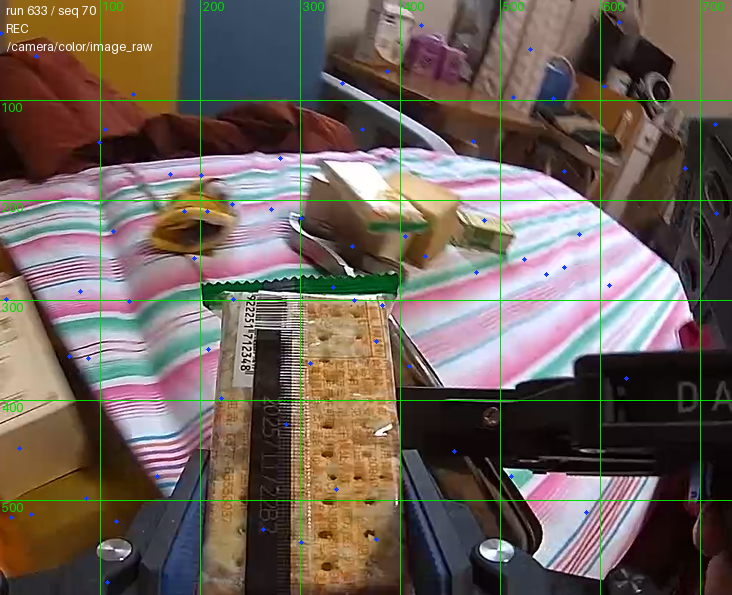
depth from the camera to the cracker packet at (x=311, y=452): 4.1 inches
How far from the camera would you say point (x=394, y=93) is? 45.2 inches
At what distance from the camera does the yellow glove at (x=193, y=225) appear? 13.1 inches
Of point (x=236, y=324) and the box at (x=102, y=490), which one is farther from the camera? the box at (x=102, y=490)
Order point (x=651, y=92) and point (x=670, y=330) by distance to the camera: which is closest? point (x=670, y=330)
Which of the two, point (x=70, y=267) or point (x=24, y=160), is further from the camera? point (x=24, y=160)
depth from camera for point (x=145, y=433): 8.5 inches
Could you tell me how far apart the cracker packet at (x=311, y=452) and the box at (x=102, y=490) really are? 5.6 inches
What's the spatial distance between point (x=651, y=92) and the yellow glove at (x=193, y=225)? 101.2 inches
